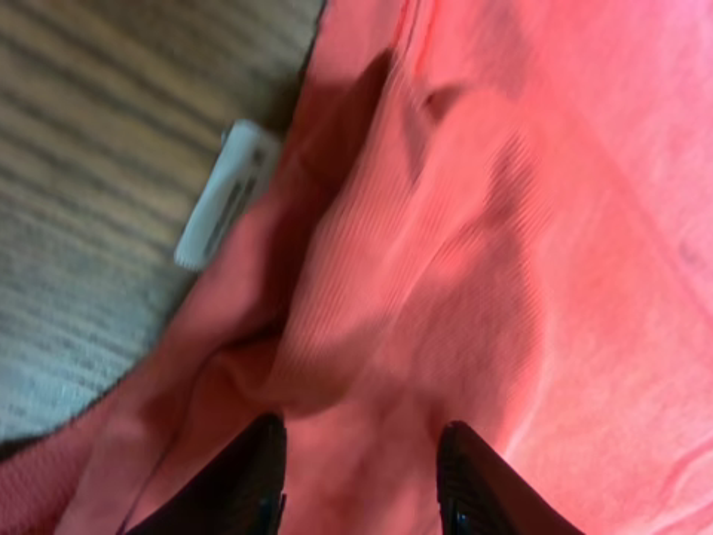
Depth reading at point 694,225? [centimeters] Roughly is fine. Tell me briefly.
13 cm or so.
Depth reading at point 257,242? [centimeters] Roughly is fine. Tell me briefly.
10 cm or so.
Depth reading at point 591,238? [centimeters] Roughly is fine. Tell me briefly.
12 cm or so.
Depth reading at point 42,399? [centimeters] Roughly is fine. Tell me briefly.
10 cm or so.
Depth reading at point 666,507? [centimeters] Roughly is fine. Tell me briefly.
15 cm or so.
Depth reading at point 678,40? [centimeters] Roughly is fine. Tell me briefly.
11 cm or so.
